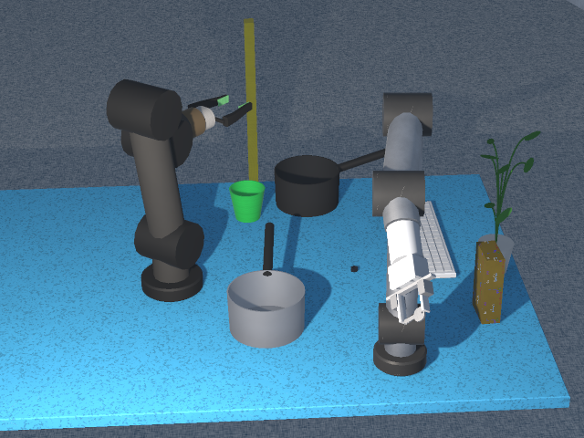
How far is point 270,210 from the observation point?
10.342ft

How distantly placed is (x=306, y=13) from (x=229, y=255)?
13.325 ft

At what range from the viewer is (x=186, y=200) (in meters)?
3.206

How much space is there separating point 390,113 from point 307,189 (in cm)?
78.8

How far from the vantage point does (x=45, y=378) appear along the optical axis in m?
2.528

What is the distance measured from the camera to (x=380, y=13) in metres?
6.798

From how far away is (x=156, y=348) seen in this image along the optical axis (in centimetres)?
261.8

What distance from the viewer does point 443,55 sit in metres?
6.233

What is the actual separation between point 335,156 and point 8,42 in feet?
7.244

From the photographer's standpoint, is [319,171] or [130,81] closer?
[130,81]

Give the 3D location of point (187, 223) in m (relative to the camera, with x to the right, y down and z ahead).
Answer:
(-0.235, 0.009, 2.732)

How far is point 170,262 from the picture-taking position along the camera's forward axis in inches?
107.49

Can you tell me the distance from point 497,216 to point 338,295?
410mm

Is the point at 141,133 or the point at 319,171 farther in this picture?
the point at 319,171

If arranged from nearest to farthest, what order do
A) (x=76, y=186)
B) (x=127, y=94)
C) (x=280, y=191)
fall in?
(x=127, y=94)
(x=280, y=191)
(x=76, y=186)

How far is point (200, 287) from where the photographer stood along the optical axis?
280.7 centimetres

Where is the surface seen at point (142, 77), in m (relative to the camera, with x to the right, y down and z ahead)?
(-0.740, -0.704, 6.023)
